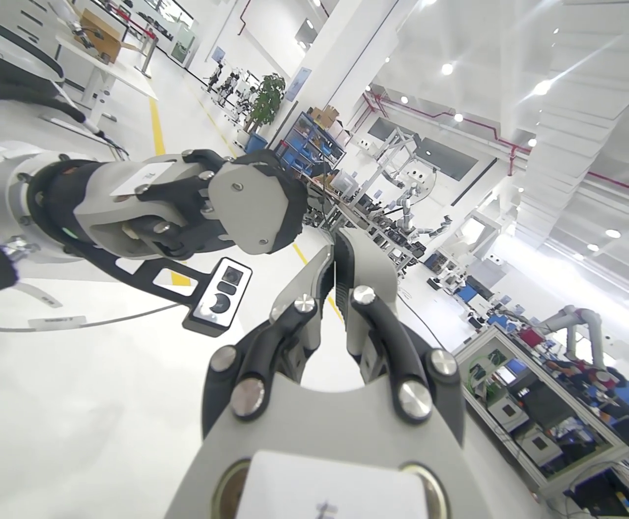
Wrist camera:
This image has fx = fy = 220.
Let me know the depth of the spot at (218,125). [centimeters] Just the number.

491

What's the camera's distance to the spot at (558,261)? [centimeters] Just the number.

569

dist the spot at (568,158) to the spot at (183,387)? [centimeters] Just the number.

598

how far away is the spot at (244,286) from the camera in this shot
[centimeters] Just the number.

22

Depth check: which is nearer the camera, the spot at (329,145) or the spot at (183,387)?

spot at (183,387)

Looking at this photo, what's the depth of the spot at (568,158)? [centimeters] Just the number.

392

